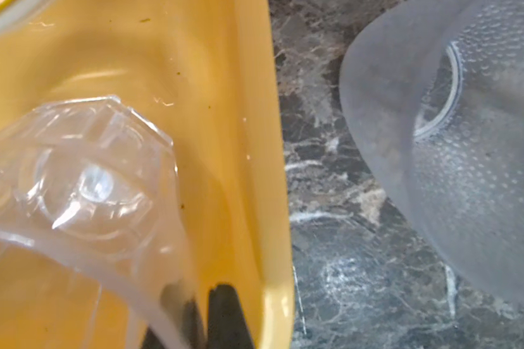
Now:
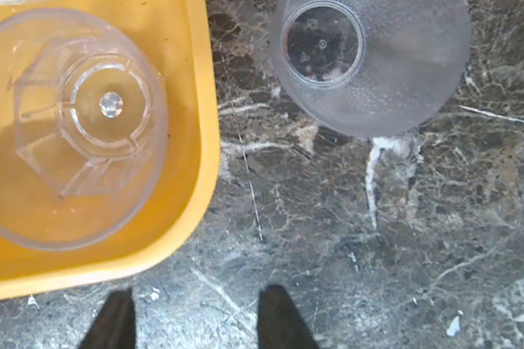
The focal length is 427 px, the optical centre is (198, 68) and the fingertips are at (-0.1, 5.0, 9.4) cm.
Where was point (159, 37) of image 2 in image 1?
[170, 72]
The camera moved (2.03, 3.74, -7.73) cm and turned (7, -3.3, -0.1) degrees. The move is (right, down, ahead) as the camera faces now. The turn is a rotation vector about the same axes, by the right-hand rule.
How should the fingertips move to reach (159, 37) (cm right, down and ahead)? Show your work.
In image 1: (170, 72)
Lens distortion: small
With the camera's turn undone = (170, 72) rotated by (-7, 3.3, 0.1) degrees = (194, 124)
Shift in y = 124 - 37 = 87 px
Pixels from centre = 124 - 68 = 56 px
Depth = (focal length * move down - pixels from centre * move ahead) / shift = (427 * 3.74 - 56 * (-7.73)) / 87 = (1596.98 - (-432.88)) / 87 = 2029.86 / 87 = 23.3 cm
Right of the camera = (x - centre x) * depth / focal length = (159 - 198) * 23.3 / 427 = -2.1 cm
Down from the camera = (y - centre y) * depth / focal length = (37 - 68) * 23.3 / 427 = -1.7 cm
From the fingertips = (right, down, depth) - fingertips = (-2.1, -1.7, 23.3) - (-0.1, 5.0, 9.4) = (-2.0, -6.7, 13.9) cm
Between the fingers? no
